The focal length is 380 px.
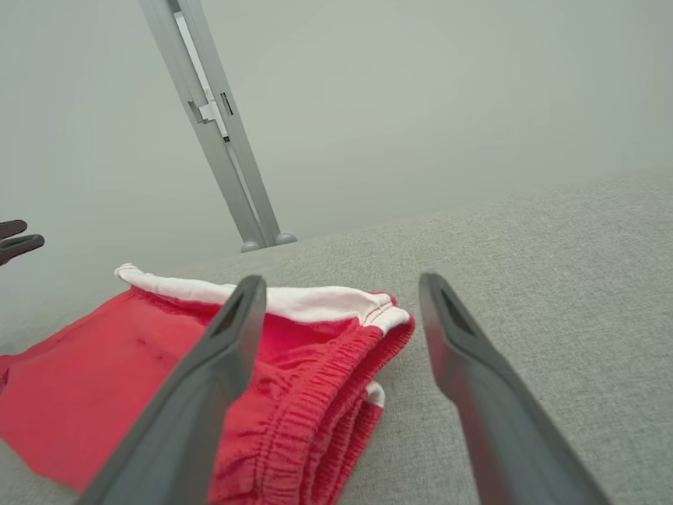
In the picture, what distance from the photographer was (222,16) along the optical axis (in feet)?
1.791

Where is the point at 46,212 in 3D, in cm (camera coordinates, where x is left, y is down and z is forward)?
(54.3, -7.4, 69.9)

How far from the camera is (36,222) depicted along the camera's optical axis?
70.7 centimetres

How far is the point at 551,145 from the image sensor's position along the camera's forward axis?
2.086 feet

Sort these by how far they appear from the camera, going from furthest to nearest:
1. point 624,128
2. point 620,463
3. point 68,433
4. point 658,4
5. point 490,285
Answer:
point 624,128, point 658,4, point 490,285, point 68,433, point 620,463

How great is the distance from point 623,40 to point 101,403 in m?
0.764

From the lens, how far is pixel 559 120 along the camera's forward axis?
2.022 feet

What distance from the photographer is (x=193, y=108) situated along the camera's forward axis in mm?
611

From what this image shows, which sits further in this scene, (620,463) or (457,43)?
(457,43)

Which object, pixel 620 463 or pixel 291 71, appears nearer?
pixel 620 463

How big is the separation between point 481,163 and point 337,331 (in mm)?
551

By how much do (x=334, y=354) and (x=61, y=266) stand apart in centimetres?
81.1

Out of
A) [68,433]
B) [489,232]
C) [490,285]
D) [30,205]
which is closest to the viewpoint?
[68,433]

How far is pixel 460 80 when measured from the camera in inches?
23.15

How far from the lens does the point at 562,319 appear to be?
0.228 m

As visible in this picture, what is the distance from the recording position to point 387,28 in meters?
0.553

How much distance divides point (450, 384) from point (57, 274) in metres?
0.908

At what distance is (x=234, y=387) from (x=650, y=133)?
79.2 centimetres

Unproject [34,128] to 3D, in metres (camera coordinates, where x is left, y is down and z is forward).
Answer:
(0.505, -0.207, 0.621)

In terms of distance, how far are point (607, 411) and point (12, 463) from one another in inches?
13.22

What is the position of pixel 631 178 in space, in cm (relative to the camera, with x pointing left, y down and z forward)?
(-28.9, -7.2, 37.6)

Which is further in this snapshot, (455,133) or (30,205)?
(30,205)

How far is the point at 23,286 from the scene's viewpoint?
2.574ft
